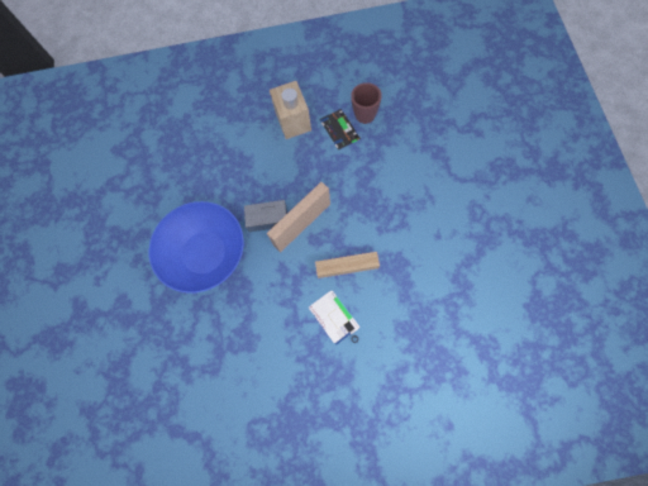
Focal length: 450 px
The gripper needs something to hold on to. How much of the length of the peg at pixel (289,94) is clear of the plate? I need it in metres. 0.027 m
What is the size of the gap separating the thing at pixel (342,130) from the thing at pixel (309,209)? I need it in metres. 0.114 m
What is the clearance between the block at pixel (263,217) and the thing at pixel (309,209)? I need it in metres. 0.008 m
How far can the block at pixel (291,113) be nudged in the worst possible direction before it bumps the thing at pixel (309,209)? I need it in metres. 0.157 m
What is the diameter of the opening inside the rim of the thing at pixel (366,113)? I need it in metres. 0.052 m
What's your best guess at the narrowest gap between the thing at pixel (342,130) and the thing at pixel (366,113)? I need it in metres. 0.014 m
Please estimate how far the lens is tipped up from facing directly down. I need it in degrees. 19 deg
